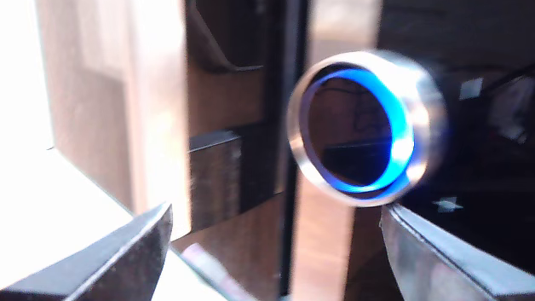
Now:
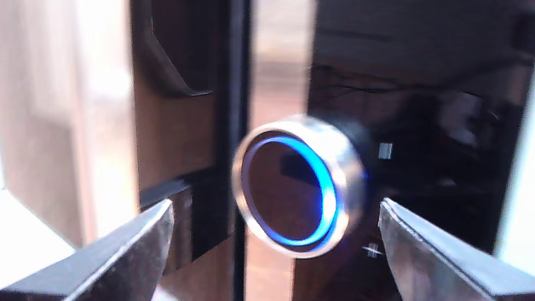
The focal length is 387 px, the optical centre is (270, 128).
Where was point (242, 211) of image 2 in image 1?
[297, 156]
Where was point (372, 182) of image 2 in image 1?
[452, 124]
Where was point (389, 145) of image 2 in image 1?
[478, 80]
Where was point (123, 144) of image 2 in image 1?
[174, 83]
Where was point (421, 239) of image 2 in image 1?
on the gripper
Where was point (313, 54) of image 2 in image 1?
out of view
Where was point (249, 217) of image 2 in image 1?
[305, 161]
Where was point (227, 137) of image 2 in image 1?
[282, 81]
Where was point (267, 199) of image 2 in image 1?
[326, 141]
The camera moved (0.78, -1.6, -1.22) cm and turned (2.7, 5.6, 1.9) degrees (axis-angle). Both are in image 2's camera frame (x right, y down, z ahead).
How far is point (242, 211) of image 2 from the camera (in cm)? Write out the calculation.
Match in image 1: (297, 156)
Lens distortion: small
With the camera's turn undone = (297, 156) rotated by (-2.7, -5.6, -1.9) degrees = (260, 174)
Disparity in y = 174 - 211 = -37 px
Pixels from centre = 174 - 128 = 46 px
Depth = (focal length * move down - pixels from centre * move ahead) / disparity = (387 * (-1.6) - 46 * (-1.22)) / (-37) = (-619.2 - (-56.12)) / (-37) = -563.08 / (-37) = 15.2 cm
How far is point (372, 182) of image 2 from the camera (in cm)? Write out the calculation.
Match in image 1: (452, 124)
Lens distortion: small
With the camera's turn undone = (452, 124) rotated by (-2.7, -5.6, -1.9) degrees = (408, 137)
Disparity in y = 137 - 182 = -45 px
Pixels from centre = 137 - 128 = 9 px
Depth = (focal length * move down - pixels from centre * move ahead) / disparity = (387 * (-1.6) - 9 * (-1.22)) / (-45) = (-619.2 - (-10.98)) / (-45) = -608.22 / (-45) = 13.5 cm
